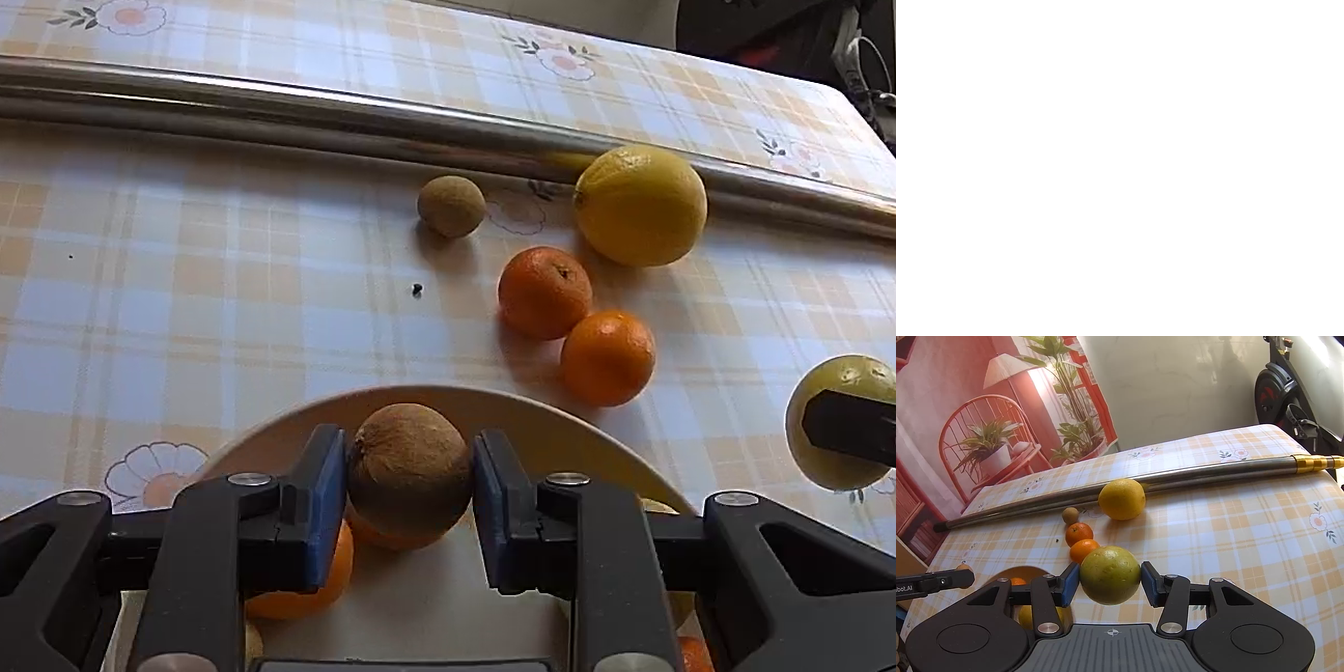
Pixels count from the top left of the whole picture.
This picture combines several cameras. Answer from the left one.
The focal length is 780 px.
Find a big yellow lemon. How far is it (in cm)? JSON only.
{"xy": [638, 203], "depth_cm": 32.9}
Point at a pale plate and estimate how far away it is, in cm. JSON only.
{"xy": [575, 443], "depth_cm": 25.2}
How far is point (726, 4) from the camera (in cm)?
127.8
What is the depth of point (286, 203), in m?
0.326
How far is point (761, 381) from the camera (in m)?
0.333
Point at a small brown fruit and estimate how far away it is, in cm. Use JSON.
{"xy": [448, 203], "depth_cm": 32.6}
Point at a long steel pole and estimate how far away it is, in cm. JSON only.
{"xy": [108, 89], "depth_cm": 31.0}
